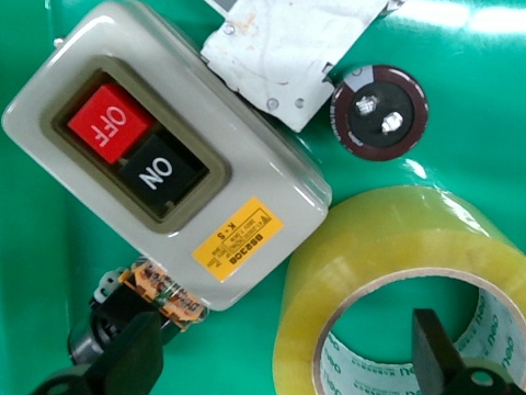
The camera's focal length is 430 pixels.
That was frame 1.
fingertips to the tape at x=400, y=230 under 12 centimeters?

Yes.

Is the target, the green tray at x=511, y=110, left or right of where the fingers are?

right

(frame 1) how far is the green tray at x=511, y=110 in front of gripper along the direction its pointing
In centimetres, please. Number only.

2.4

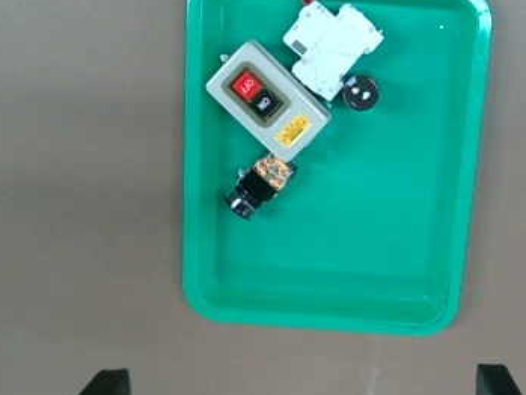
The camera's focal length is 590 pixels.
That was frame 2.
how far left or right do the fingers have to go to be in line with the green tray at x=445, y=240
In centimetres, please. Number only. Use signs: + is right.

+10.6

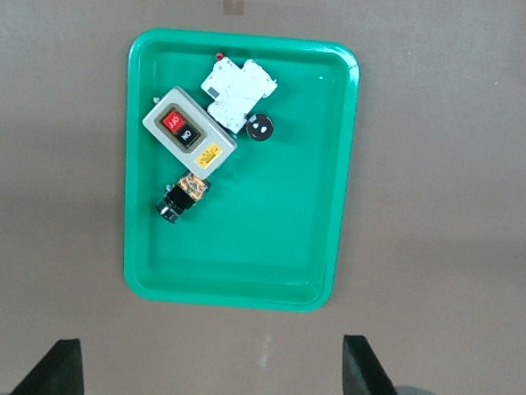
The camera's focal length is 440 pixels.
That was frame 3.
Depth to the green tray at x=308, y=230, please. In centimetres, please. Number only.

56.8

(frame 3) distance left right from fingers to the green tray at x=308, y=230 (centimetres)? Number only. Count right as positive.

+9.3

